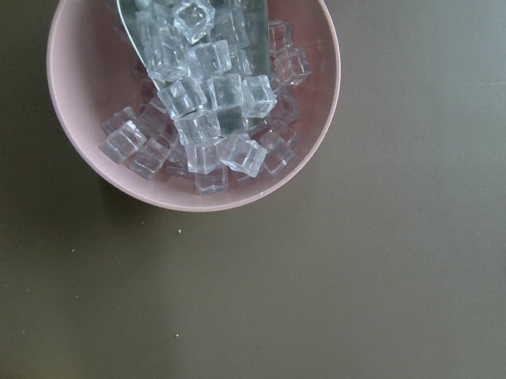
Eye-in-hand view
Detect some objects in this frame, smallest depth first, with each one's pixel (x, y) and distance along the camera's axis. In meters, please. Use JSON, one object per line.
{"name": "clear ice cube", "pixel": [194, 19], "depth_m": 0.248}
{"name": "clear ice cube", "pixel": [205, 60], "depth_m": 0.253}
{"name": "clear ice cube", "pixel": [225, 91], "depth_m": 0.253}
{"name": "clear ice cube", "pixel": [259, 98], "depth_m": 0.254}
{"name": "clear ice cube", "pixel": [246, 155], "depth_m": 0.255}
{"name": "clear ice cube", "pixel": [183, 96], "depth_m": 0.258}
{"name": "clear ice cube", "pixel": [230, 24], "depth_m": 0.260}
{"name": "clear ice cube", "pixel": [203, 125], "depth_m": 0.265}
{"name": "clear ice cube", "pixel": [241, 65], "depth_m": 0.268}
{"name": "clear ice cube", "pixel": [202, 158], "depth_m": 0.270}
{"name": "clear ice cube", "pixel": [126, 141], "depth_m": 0.273}
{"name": "clear ice cube", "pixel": [279, 155], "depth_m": 0.274}
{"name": "pink bowl", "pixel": [90, 78], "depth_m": 0.283}
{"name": "clear ice cube", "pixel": [151, 157], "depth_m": 0.288}
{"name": "clear ice cube", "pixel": [121, 117], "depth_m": 0.289}
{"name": "clear ice cube", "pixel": [154, 119], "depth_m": 0.289}
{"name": "clear ice cube", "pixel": [217, 180], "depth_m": 0.292}
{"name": "clear ice cube", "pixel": [291, 65], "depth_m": 0.298}
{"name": "clear ice cube", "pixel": [280, 31], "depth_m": 0.298}

